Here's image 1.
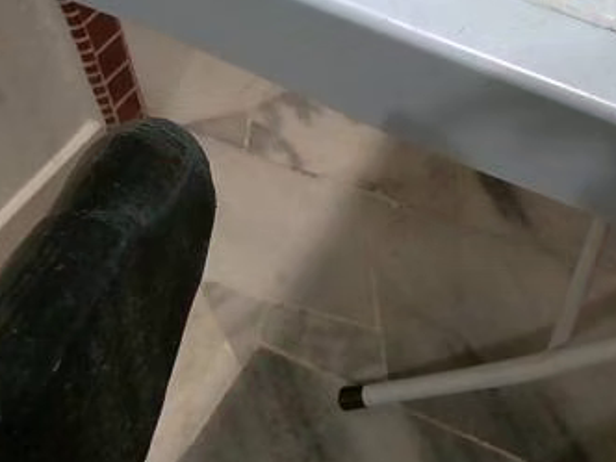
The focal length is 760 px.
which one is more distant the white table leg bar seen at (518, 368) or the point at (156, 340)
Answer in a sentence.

Looking at the white table leg bar seen at (518, 368) and the point at (156, 340), the one further back is the white table leg bar seen at (518, 368).

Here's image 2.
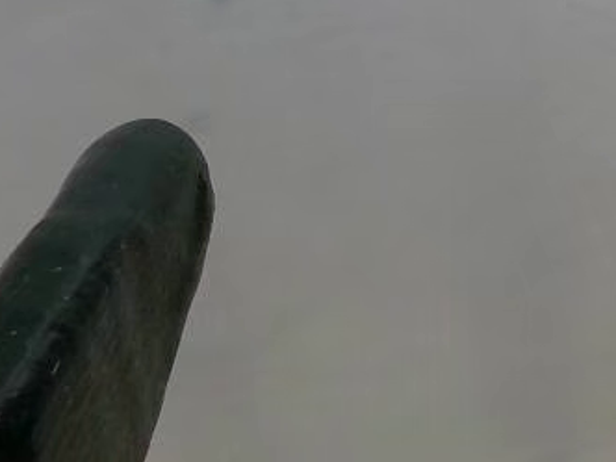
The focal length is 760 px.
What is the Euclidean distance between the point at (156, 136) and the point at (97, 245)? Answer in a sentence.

The distance of the point at (156, 136) from the point at (97, 245) is about 0.029 m.

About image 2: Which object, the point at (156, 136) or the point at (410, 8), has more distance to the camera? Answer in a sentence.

Comparing the point at (156, 136) with the point at (410, 8), the object at greater depth is the point at (410, 8).

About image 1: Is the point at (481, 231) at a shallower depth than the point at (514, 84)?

no

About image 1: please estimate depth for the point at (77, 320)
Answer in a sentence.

The point at (77, 320) sits 0.065 m from the camera.

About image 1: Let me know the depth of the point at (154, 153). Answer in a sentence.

From the lens, the point at (154, 153) is about 0.089 m away.

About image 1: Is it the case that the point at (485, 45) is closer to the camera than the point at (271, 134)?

yes

